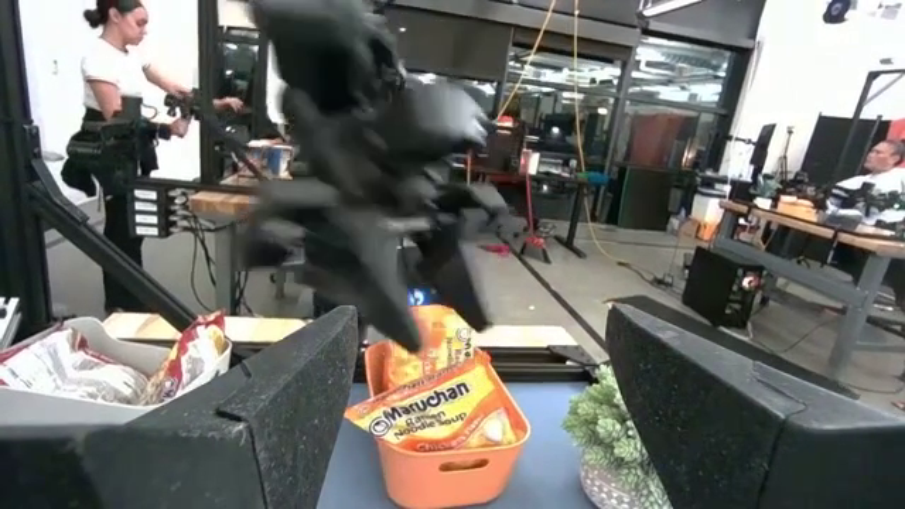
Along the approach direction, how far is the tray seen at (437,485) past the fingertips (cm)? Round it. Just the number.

22

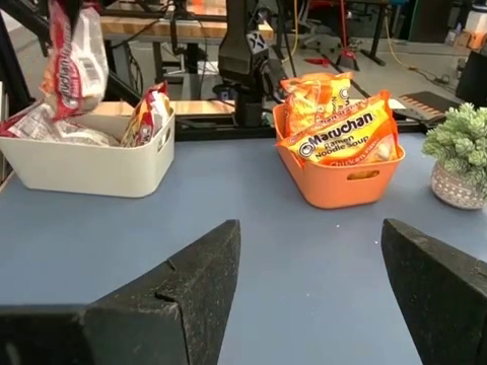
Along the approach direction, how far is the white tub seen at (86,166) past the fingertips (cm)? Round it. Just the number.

29

